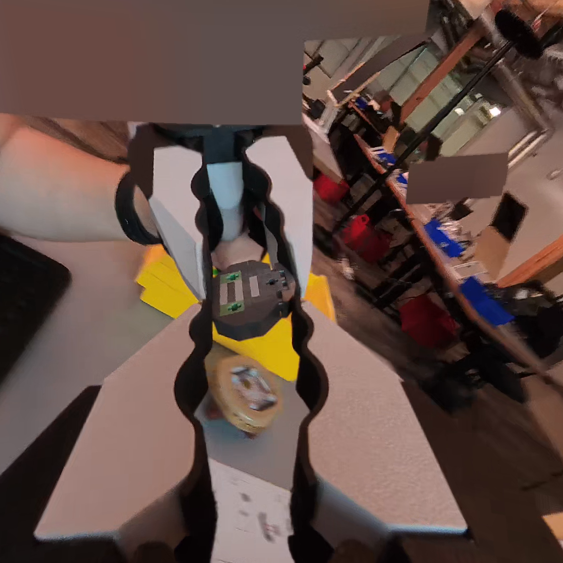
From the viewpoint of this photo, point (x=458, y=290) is 234 centimetres away.
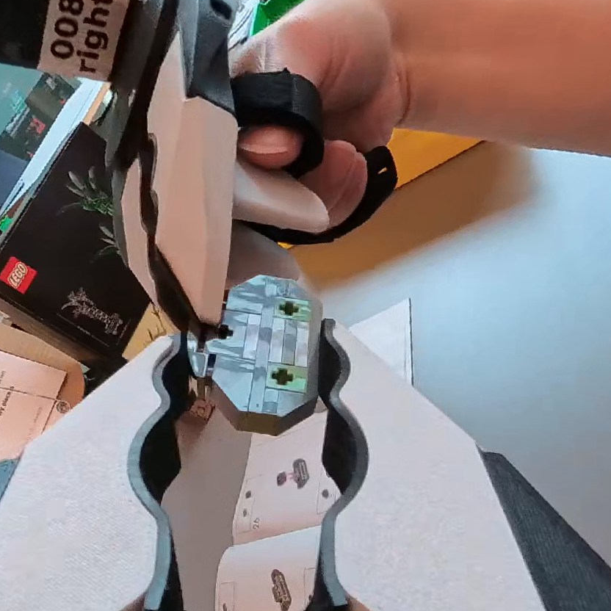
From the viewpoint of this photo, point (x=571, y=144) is 33 centimetres away.
